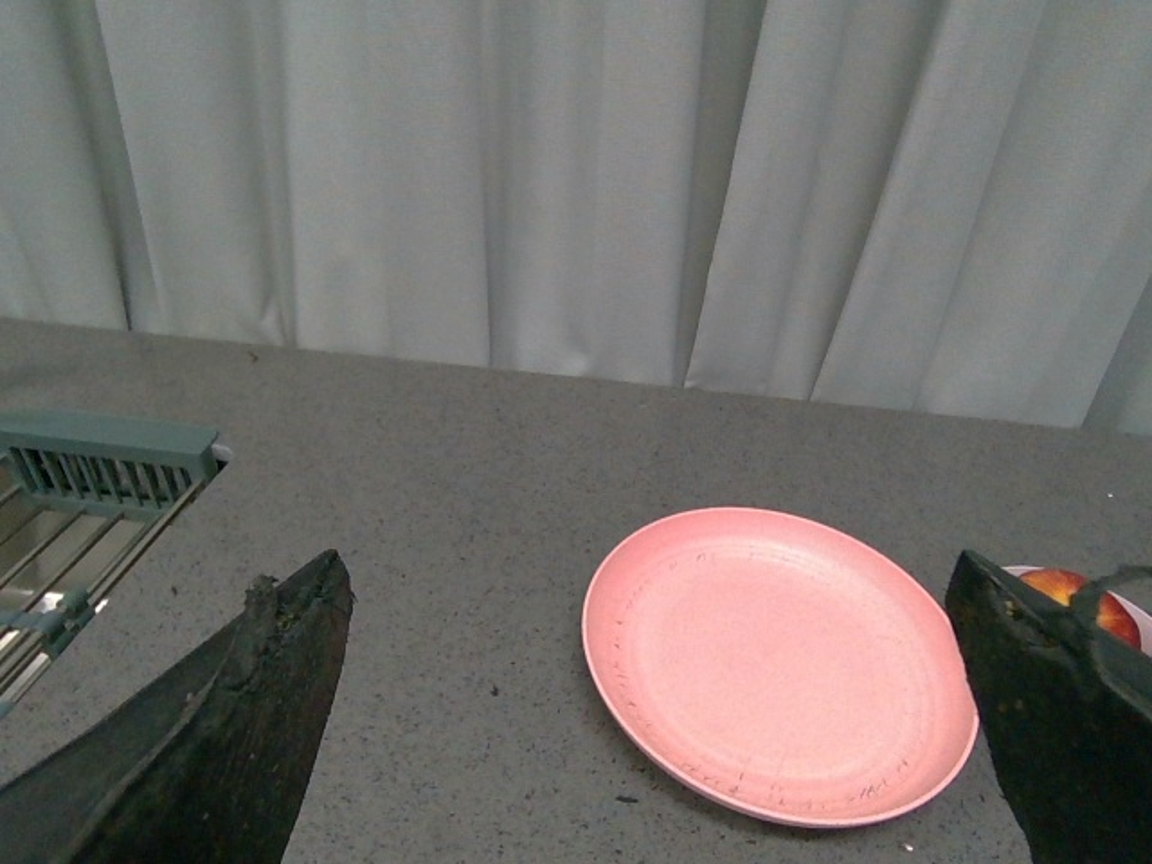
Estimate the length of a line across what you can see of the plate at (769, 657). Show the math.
Real size ≈ 22.4 cm
Edges: (594, 575), (965, 760)
Size in pixels = sqrt((965 - 594)^2 + (760 - 575)^2) = 415 px
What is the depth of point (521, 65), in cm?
60.3
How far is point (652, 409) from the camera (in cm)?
69.4
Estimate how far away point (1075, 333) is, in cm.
65.9
